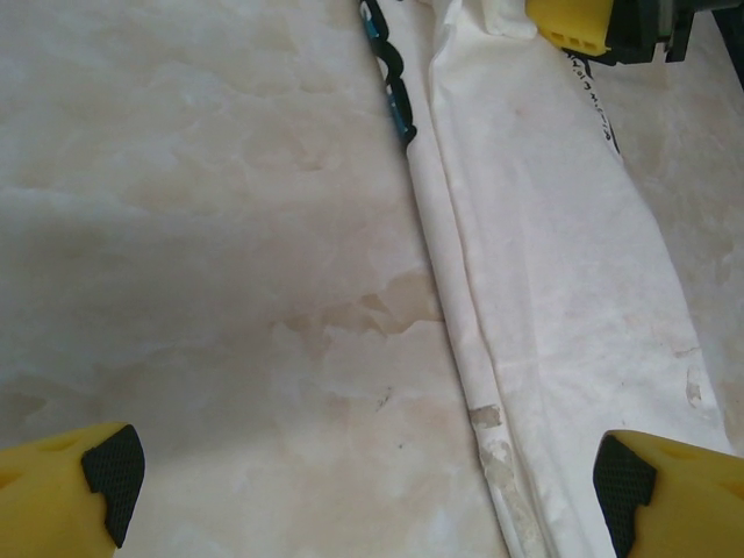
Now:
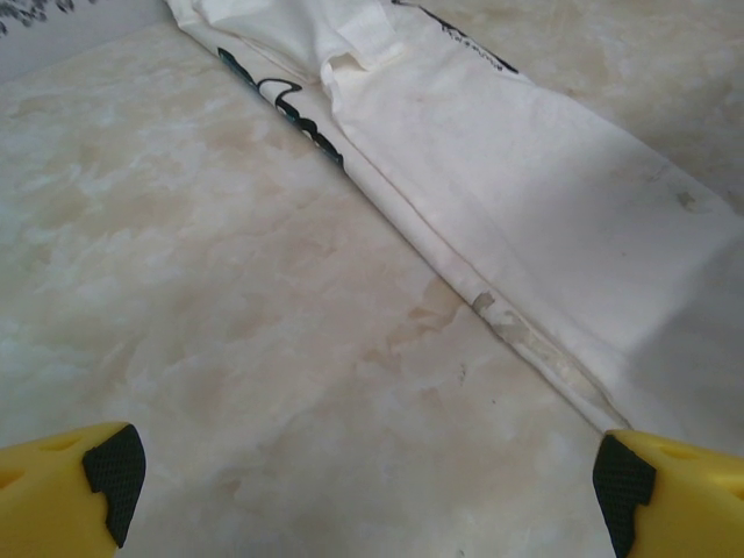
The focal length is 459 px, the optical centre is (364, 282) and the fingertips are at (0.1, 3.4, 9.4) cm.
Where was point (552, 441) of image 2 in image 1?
[435, 516]
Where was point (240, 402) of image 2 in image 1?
[99, 293]
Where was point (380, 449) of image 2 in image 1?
[252, 443]
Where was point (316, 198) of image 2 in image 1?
[331, 90]
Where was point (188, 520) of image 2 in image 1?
out of view
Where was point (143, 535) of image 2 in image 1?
out of view
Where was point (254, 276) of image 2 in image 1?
[204, 136]
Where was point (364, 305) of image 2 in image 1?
[319, 256]
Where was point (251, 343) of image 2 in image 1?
[157, 222]
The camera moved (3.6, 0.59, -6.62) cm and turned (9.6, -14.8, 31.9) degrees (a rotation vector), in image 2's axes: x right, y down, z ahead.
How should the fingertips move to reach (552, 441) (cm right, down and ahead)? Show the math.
Match in image 1: (435, 516)
Lens distortion: small
Without the rotation = (435, 516) rotated by (-9.6, 14.8, -31.9) degrees = (743, 526)
Shift in x = 743 - 552 = 191 px
Pixels from centre = 743 - 364 = 379 px
Depth = (focal length × move right - pixels from centre × move ahead) / shift = (459 × 3.6 - 379 × (-6.62)) / 191 = (1652.4 - (-2508.98)) / 191 = 4161.38 / 191 = 21.8 cm
Right of the camera = (x - centre x) × depth / focal length = (552 - 364) × 21.8 / 459 = 8.9 cm
Down from the camera = (y - centre y) × depth / focal length = (441 - 282) × 21.8 / 459 = 7.6 cm
From the fingertips = (right, down, depth) - fingertips = (8.9, 7.6, 21.8) - (0.1, 3.4, 9.4) = (8.8, 4.2, 12.4) cm
Between the fingers? no
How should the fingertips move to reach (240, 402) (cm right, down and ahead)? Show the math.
Match in image 1: (99, 293)
Lens distortion: small
Without the rotation = (99, 293) rotated by (-9.6, 14.8, -31.9) degrees = (289, 463)
Shift in y = 463 - 402 = 61 px
Pixels from centre = 463 - 282 = 181 px
Depth = (focal length × move down - pixels from centre × move ahead) / shift = (459 × 0.59 - 181 × (-6.62)) / 61 = (270.81 - (-1198.22)) / 61 = 1469.03 / 61 = 24.1 cm
Right of the camera = (x - centre x) × depth / focal length = (240 - 364) × 24.1 / 459 = -6.5 cm
Down from the camera = (y - centre y) × depth / focal length = (402 - 282) × 24.1 / 459 = 6.3 cm
From the fingertips = (right, down, depth) - fingertips = (-6.5, 6.3, 24.1) - (0.1, 3.4, 9.4) = (-6.6, 2.9, 14.7) cm
Between the fingers? no
